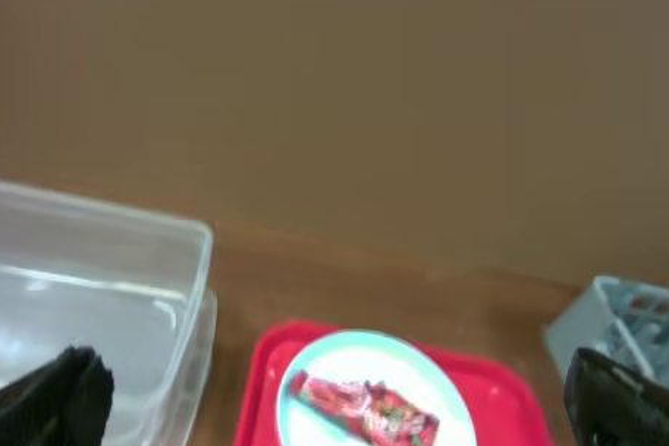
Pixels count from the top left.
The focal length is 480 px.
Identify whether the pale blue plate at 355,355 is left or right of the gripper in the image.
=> Right
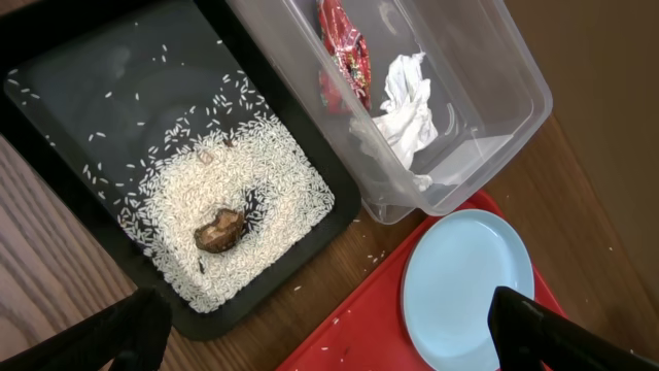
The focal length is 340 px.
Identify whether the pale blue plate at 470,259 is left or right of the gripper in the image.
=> Right
